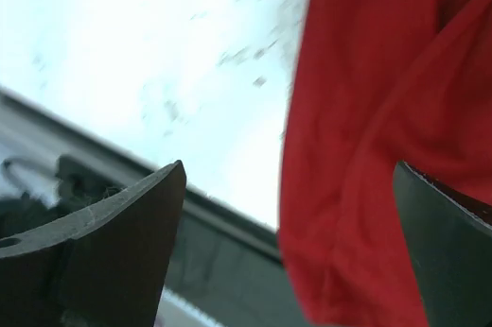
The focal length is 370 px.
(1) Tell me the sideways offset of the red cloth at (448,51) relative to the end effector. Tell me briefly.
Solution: Probably 11.2 cm to the right.
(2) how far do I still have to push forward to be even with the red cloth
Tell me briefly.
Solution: The red cloth: 12.2 cm.
